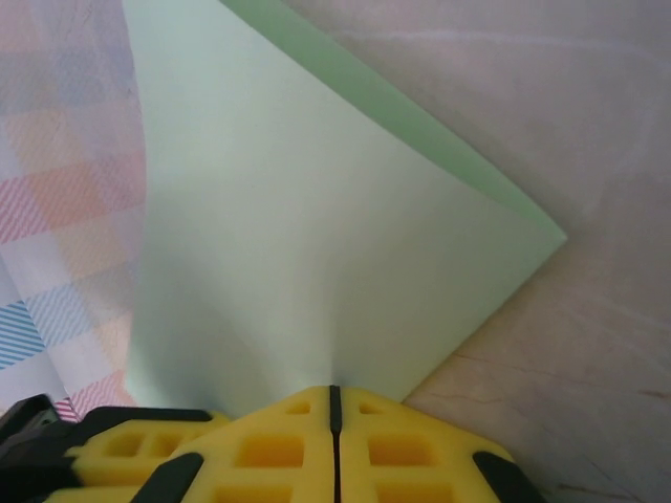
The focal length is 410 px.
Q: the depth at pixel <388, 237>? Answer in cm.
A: About 7.0 centimetres from the camera.
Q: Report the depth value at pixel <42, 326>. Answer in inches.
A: About 21.0 inches from the camera.
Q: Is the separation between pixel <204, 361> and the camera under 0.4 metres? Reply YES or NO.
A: YES.
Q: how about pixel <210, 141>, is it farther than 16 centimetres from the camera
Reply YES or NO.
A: NO.
